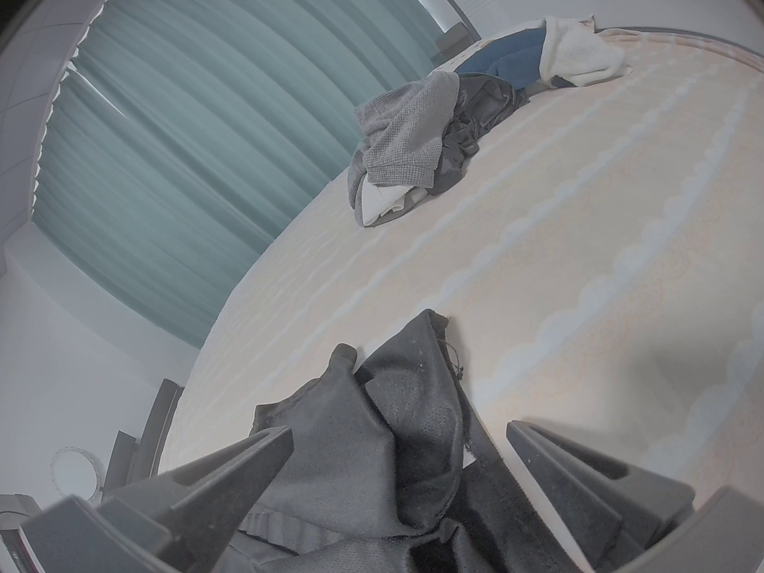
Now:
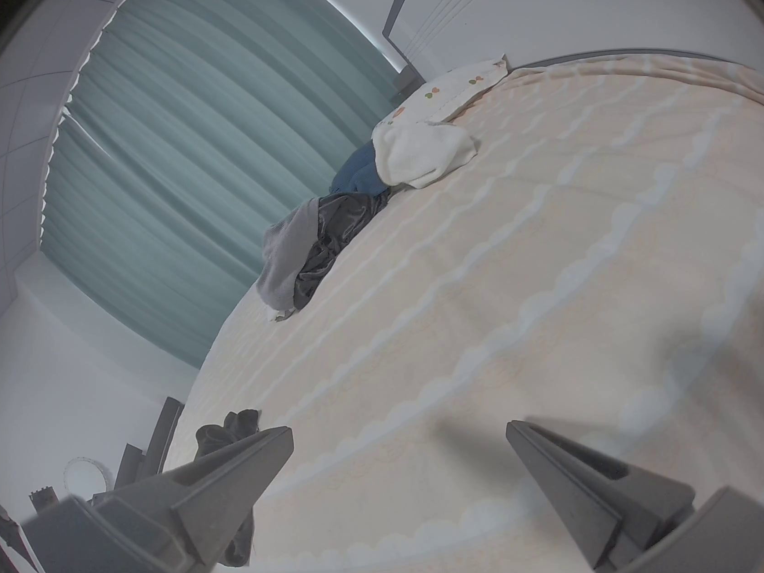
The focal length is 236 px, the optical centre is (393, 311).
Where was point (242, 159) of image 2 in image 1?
[267, 109]
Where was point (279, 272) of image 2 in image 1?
[418, 132]
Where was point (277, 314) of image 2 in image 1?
[394, 203]
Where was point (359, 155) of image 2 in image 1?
[503, 44]
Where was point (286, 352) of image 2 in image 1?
[459, 233]
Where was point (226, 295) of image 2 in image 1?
[235, 264]
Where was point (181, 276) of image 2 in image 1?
[185, 242]
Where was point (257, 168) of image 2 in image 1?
[283, 119]
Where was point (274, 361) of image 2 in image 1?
[423, 255]
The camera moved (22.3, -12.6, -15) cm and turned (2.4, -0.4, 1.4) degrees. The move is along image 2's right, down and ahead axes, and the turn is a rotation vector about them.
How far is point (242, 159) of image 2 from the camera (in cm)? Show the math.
In image 1: (267, 109)
Lens distortion: too large to triangulate
Depth by eye ≈ 118.5 cm
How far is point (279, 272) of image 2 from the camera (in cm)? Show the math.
In image 1: (418, 132)
Lens distortion: too large to triangulate
Depth by eye ≈ 38.3 cm
